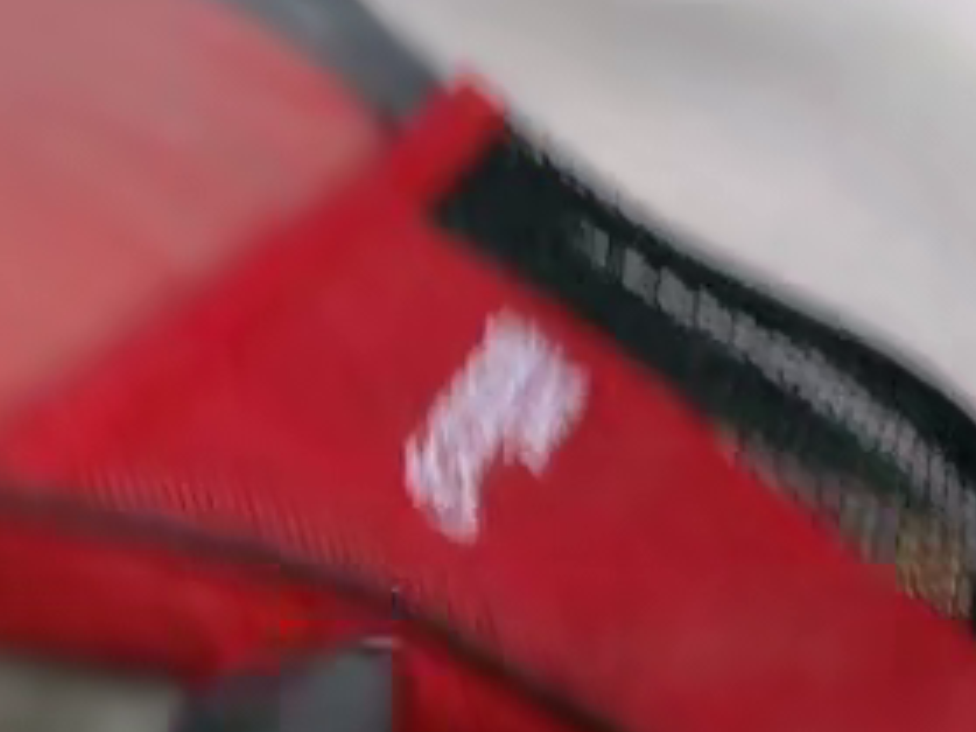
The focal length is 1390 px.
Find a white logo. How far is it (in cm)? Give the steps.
Location: (512, 404)
Opposite edges: (438, 394), (544, 468)
Size in the image = √((544 − 438)² + (468 − 394)²) = 129 px
True size ≈ 1.7 cm
Distance = focal length × true size / size in the image = 1390 × 1.7 / 129 = 18.3 cm
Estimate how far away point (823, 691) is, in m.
0.170
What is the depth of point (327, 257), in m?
0.193
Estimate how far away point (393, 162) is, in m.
0.219
